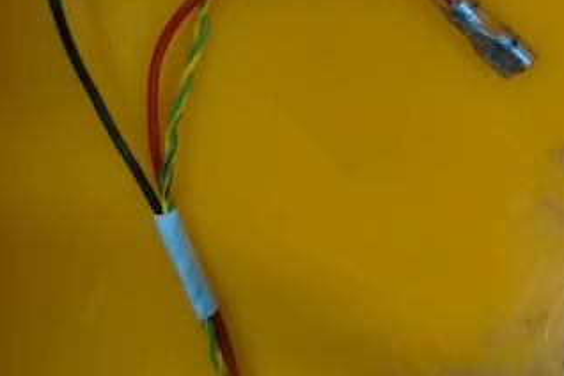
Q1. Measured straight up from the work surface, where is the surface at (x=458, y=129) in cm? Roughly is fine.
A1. 0

